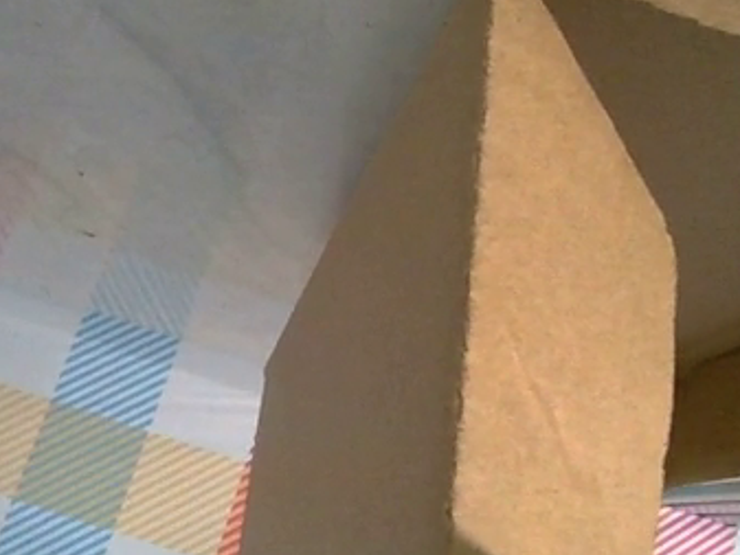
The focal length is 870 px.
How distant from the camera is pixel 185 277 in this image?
0.502 metres

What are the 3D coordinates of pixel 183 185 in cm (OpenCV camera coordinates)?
(-7.9, -3.9, 36.2)

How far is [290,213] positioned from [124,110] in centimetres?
8.1

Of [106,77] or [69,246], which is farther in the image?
[69,246]

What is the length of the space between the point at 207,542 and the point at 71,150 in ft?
1.445

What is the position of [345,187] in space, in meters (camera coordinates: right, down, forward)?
(-0.009, -0.033, 0.318)

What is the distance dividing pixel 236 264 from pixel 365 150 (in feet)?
0.596

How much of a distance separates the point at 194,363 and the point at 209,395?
0.032 metres

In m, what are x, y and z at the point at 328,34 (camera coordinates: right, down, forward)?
(-0.011, -0.064, 0.229)

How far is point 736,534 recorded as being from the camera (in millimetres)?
778

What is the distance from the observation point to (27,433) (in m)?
0.707

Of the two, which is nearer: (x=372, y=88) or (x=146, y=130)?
(x=372, y=88)

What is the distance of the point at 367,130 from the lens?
0.273m

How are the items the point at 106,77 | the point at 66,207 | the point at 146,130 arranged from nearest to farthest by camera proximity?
the point at 106,77 < the point at 146,130 < the point at 66,207

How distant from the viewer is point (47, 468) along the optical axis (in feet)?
2.300

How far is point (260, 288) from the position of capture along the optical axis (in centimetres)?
47.7

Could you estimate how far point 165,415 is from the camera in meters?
0.728

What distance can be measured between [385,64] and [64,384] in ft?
1.885

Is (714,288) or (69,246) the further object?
(69,246)

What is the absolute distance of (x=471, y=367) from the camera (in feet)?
0.325

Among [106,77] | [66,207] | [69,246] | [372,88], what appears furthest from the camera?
[69,246]

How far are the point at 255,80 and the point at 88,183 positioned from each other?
162mm

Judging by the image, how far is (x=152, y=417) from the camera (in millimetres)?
725
